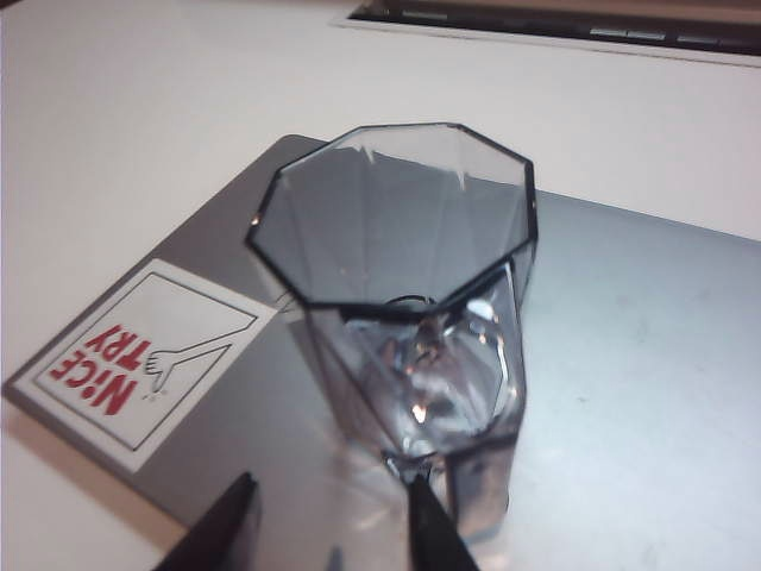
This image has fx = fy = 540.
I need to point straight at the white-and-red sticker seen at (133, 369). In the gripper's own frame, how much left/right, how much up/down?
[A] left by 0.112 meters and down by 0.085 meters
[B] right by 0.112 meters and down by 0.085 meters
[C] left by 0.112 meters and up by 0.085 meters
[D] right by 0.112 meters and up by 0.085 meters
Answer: A
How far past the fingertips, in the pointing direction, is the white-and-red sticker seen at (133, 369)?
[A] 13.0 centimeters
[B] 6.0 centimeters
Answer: A
